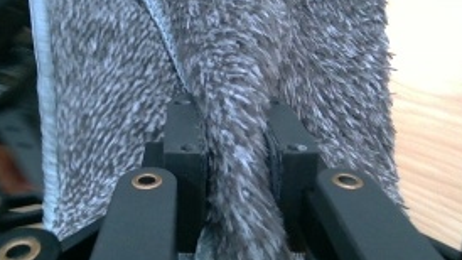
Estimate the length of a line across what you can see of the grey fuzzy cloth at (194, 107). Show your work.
Real span ≈ 12.1 cm
Edge pixels: (43, 119), (387, 93)
Apparent span = √((387 − 43)² + (119 − 93)²) = 345 px
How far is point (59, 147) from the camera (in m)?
0.111
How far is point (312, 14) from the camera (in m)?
0.142
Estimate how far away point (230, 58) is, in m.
0.099
